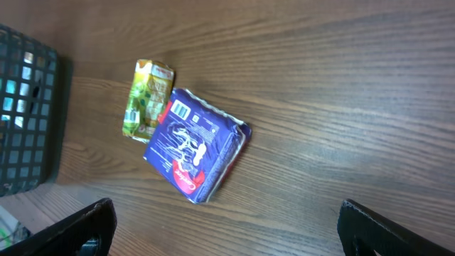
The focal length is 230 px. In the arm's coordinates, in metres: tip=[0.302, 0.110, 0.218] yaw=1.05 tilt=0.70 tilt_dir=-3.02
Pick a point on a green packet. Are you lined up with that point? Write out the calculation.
Green packet: at (151, 91)
Spot straight below the gripper: (306, 172)
Gap right in the picture: about -0.241 m
Gap up in the picture: about 0.127 m
Picture right, in the arm's axes = (cos(yaw), sin(yaw)) = (cos(1.05), sin(1.05)) = (0.498, 0.867)
Picture up, in the arm's axes = (-sin(yaw), cos(yaw)) = (-0.867, 0.498)
Move = gap right * picture right + gap up * picture up = -0.241 * (0.498, 0.867) + 0.127 * (-0.867, 0.498) = (-0.230, -0.146) m
Goal = tip + move = (0.302, 0.110) + (-0.230, -0.146) = (0.072, -0.036) m
Length of the move = sqrt((-0.230)^2 + (-0.146)^2) = 0.272 m
Lined up (within 0.02 m)? 0.272 >= 0.02, so no
